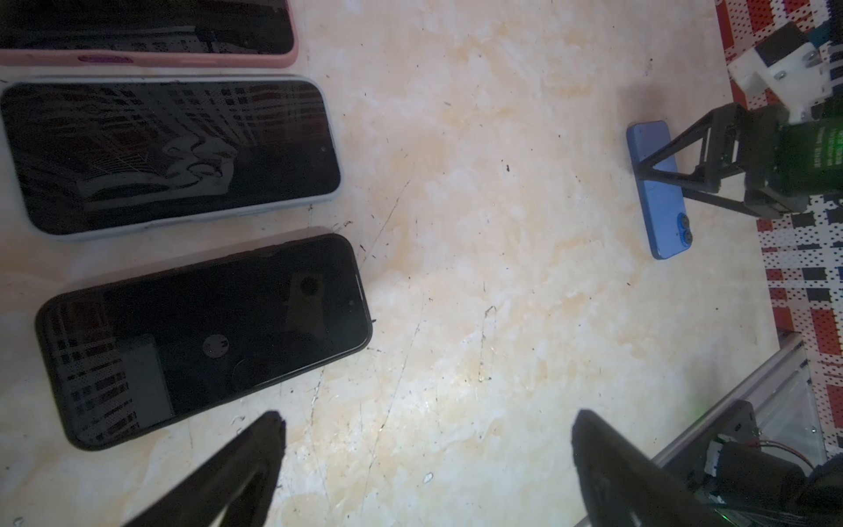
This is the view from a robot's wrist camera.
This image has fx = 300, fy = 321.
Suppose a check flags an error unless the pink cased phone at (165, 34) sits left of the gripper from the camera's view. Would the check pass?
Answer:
yes
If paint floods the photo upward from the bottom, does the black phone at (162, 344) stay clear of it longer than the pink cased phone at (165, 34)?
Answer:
no
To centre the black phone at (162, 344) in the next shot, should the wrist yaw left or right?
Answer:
left
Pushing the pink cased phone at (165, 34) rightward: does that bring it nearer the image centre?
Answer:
yes
